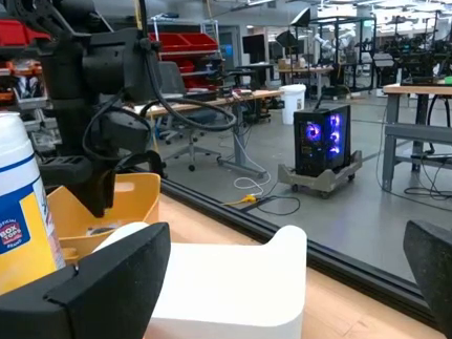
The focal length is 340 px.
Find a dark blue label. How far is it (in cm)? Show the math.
Pixel: (5, 225)
Edge pixels: (1, 211), (14, 247)
Apparent span = √((14 - 1)² + (247 - 211)²) = 38 px
Physical span ≈ 2.0 cm
Depth = focal length · physical span / apparent span = 340 · 2.0 / 38 = 17.9 cm
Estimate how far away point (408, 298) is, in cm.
33.5
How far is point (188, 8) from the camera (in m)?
4.631
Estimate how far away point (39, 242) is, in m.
0.178
